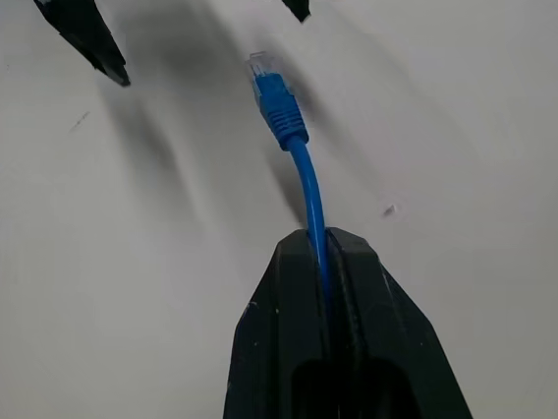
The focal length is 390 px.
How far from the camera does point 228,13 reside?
248mm

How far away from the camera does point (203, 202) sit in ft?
0.557

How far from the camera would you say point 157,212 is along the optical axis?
0.545ft

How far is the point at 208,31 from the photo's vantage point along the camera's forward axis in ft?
0.772

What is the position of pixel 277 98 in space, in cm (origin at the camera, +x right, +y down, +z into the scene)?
(0.0, -3.3, 11.7)

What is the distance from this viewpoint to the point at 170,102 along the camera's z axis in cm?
20.0

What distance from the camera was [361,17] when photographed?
252mm

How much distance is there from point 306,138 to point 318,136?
0.079 metres

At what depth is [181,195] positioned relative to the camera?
17.1cm

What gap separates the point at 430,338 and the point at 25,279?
0.150 meters

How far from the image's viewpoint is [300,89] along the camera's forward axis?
8.28 inches

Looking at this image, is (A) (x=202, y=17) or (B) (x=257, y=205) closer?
(B) (x=257, y=205)

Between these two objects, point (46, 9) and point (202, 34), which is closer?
point (46, 9)

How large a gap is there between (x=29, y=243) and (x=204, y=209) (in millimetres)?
72

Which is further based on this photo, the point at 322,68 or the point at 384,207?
the point at 322,68

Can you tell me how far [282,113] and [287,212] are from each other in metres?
0.061

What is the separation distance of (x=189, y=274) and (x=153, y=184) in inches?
1.89

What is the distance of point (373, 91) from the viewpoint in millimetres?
213

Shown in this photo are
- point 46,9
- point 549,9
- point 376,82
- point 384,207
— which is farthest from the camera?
point 549,9

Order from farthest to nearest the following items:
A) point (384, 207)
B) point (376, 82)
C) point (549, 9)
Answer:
point (549, 9)
point (376, 82)
point (384, 207)

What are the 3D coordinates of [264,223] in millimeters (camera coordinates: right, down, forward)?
(-6, 6, 165)

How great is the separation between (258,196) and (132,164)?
0.202 ft

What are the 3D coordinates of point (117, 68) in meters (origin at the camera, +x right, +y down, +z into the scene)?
(-0.061, -0.054, 0.146)
